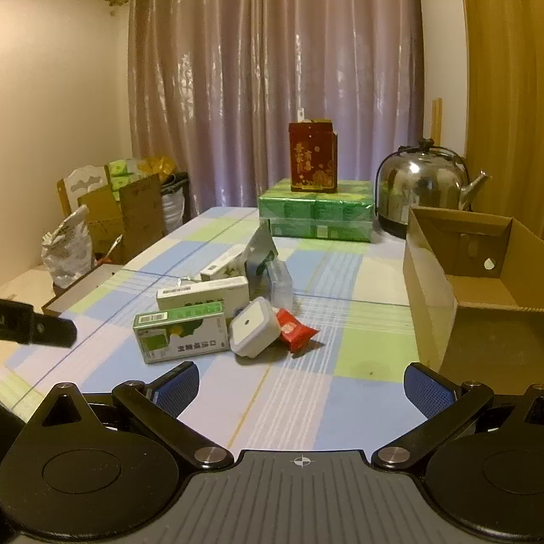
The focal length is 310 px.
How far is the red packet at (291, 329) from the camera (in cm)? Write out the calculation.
Actual size ≈ 3.4 cm
Edges: (283, 342), (298, 320)
Size in pixels = √((298 - 283)² + (342 - 320)²) = 27 px
Depth = focal length · actual size / size in pixels = 310 · 3.4 / 27 = 39.0 cm
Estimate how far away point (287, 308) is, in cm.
44.9
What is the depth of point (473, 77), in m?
0.60
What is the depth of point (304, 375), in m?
0.35
